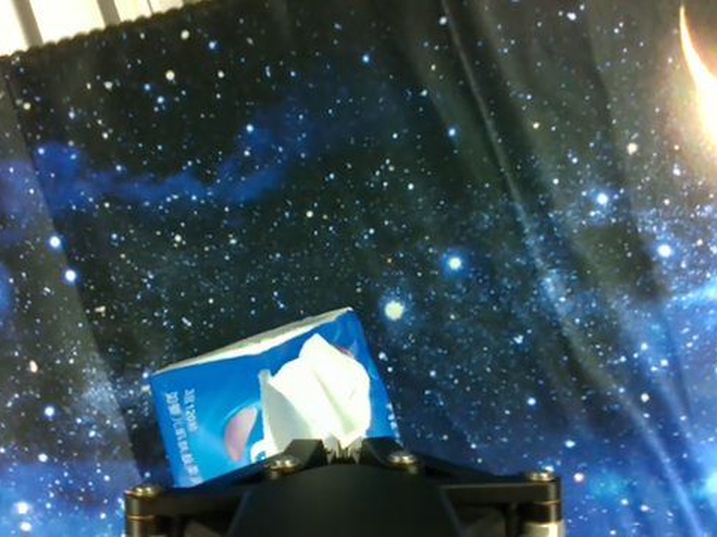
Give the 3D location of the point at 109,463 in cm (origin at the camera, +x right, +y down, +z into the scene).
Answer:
(-12.0, 9.4, 32.4)

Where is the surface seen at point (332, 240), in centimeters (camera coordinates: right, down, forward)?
(-1.3, -1.4, 33.1)

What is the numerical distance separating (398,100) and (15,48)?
19.0 cm

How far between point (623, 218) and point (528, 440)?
4.69 inches

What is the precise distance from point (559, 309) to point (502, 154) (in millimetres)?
81

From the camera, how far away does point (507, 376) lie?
13.04 inches

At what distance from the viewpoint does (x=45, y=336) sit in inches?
12.81

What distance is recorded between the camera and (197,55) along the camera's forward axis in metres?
0.334

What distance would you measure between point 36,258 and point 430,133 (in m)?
0.202

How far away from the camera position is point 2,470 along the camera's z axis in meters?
0.322

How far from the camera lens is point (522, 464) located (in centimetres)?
32.9

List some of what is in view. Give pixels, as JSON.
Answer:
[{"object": "white napkin", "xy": [314, 391]}]

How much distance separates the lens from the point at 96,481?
323 millimetres

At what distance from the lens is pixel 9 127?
0.330 meters

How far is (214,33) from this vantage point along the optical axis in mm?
335
